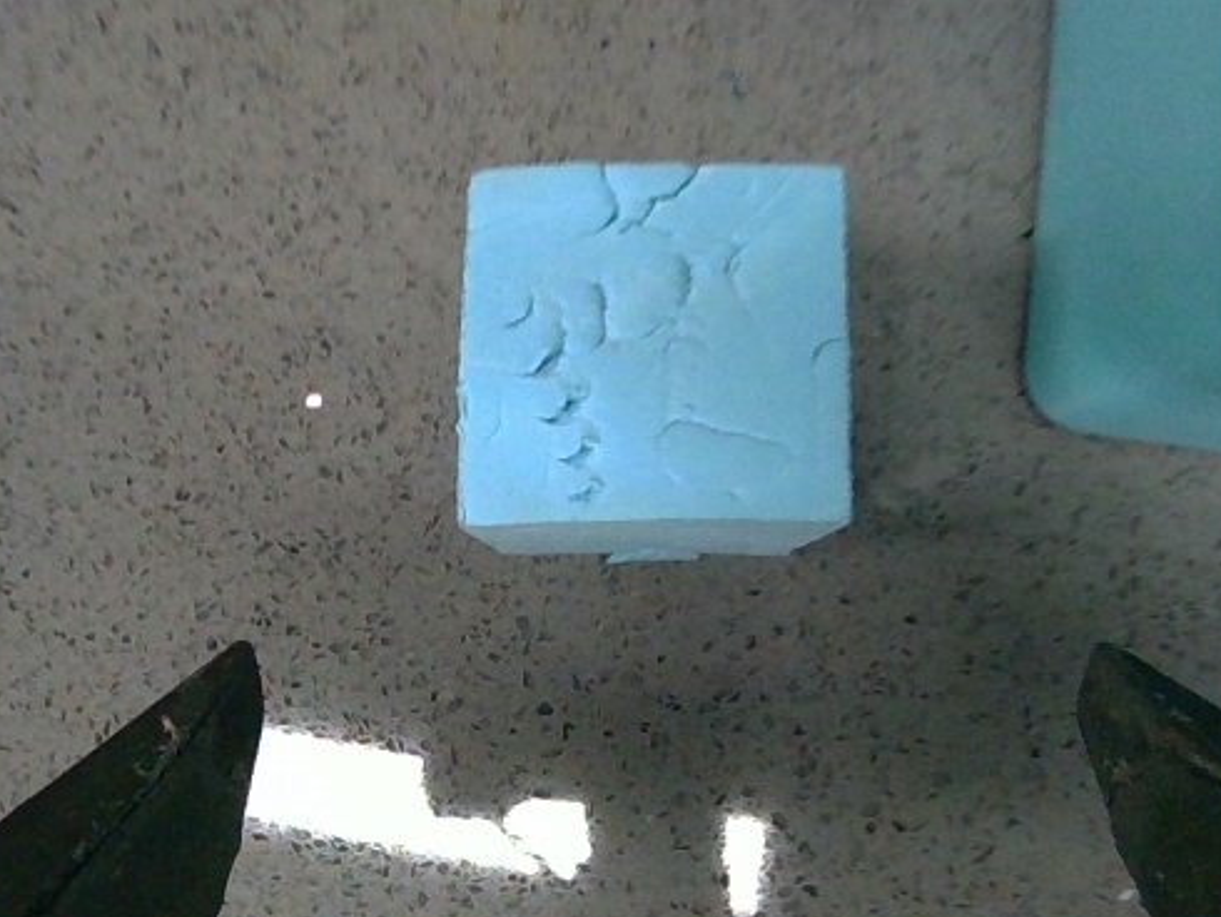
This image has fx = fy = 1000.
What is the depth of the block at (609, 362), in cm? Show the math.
Real size ≈ 5.8 cm
Edges: (459, 362), (850, 362)
Size in pixels = 850 - 459 = 391 px
Distance = focal length * real size / size in pixels = 1000 * 5.8 / 391 = 14.8 cm
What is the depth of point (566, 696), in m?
0.198
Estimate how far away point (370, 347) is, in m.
0.212
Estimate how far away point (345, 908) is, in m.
0.195
